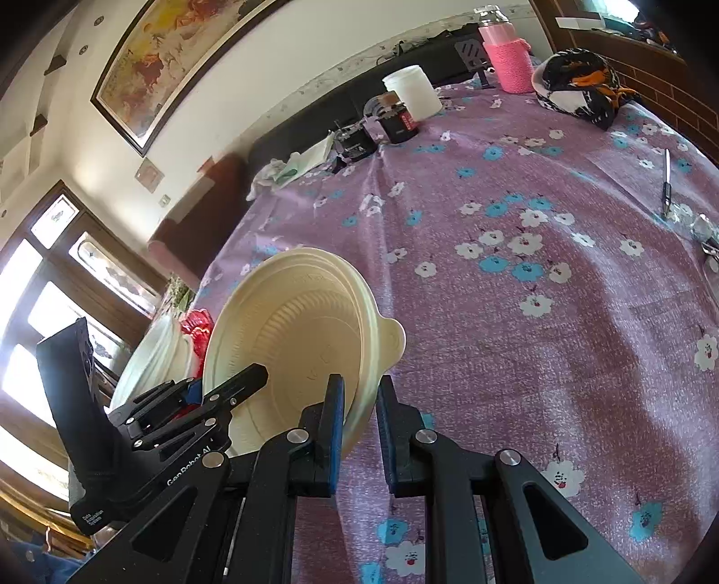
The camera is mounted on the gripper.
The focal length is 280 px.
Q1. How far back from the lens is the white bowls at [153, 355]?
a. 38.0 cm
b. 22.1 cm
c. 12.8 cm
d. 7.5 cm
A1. b

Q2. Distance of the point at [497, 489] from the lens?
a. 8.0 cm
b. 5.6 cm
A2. b

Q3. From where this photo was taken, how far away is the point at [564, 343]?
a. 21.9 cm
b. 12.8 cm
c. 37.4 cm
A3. b

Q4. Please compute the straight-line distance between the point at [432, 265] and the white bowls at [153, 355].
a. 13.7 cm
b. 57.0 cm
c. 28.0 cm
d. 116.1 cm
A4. c

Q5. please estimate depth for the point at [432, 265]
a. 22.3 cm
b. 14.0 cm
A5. a

